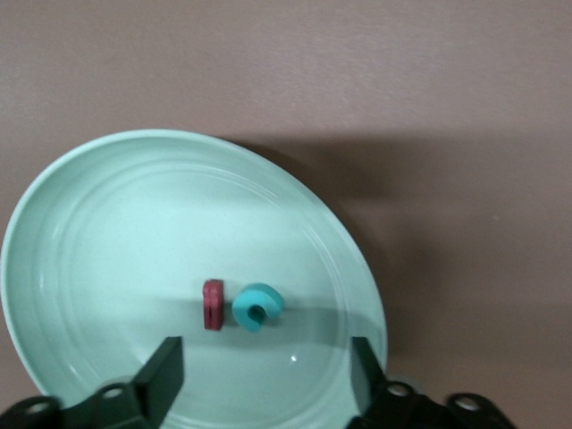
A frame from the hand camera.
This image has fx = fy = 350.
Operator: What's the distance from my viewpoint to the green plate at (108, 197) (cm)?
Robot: roughly 17.1 cm
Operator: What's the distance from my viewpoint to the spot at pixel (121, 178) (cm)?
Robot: roughly 16.5 cm
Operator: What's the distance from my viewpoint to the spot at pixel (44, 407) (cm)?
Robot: roughly 10.0 cm
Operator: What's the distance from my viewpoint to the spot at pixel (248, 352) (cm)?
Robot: roughly 18.6 cm
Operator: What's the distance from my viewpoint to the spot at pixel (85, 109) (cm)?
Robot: roughly 17.0 cm
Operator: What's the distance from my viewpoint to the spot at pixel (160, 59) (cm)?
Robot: roughly 15.8 cm
